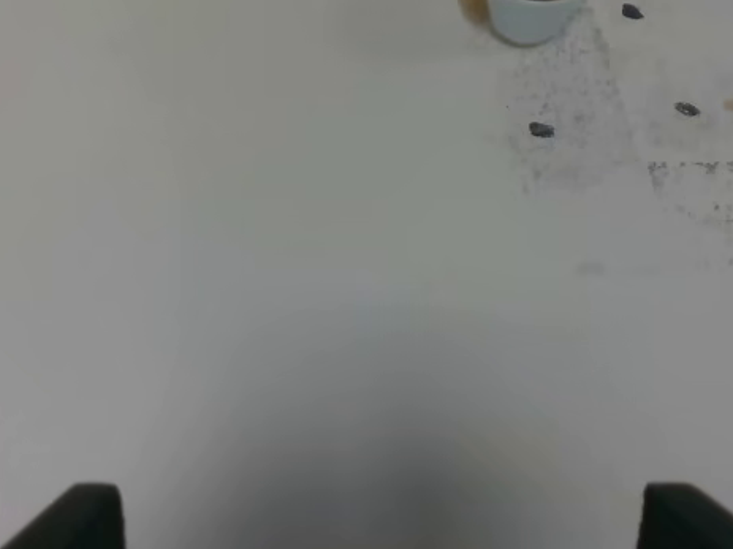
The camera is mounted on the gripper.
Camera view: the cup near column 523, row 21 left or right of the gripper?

That's right.

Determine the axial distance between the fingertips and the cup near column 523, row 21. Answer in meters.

That'd be 0.365 meters.

